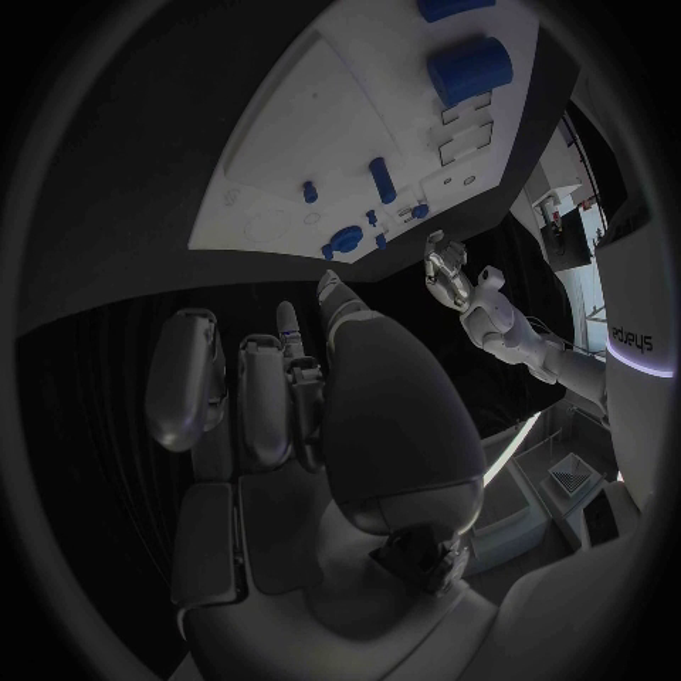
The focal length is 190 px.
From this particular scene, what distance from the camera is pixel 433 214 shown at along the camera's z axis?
34.4cm

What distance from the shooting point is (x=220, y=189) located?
5.32 inches

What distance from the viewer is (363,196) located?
23.3cm

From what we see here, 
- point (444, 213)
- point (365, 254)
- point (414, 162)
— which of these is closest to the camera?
point (414, 162)

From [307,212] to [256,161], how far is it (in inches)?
4.54

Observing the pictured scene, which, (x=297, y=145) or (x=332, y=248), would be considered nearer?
(x=297, y=145)

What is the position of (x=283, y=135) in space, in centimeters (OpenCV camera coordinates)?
(-3.8, -11.8, 10.3)

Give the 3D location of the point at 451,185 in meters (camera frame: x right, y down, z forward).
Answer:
(0.186, -0.199, 0.233)

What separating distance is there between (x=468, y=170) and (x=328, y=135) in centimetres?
23.2

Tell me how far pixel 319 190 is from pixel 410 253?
1.737 ft

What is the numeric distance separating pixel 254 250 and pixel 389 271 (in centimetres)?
67.6

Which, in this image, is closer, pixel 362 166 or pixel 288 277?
pixel 362 166

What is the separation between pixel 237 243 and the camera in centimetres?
22.4

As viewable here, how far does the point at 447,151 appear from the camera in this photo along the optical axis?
0.146 m

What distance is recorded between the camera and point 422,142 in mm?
155

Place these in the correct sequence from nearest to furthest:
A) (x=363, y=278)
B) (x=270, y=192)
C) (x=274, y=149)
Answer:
(x=274, y=149), (x=270, y=192), (x=363, y=278)

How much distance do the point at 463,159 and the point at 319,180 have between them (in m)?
0.204

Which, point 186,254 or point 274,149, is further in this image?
point 186,254

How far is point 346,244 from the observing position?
0.325 m

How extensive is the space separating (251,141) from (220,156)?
41mm

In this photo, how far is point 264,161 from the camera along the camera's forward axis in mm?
118

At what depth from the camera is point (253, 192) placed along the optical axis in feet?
0.516

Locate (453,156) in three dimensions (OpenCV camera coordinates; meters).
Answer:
(0.136, -0.169, 0.156)
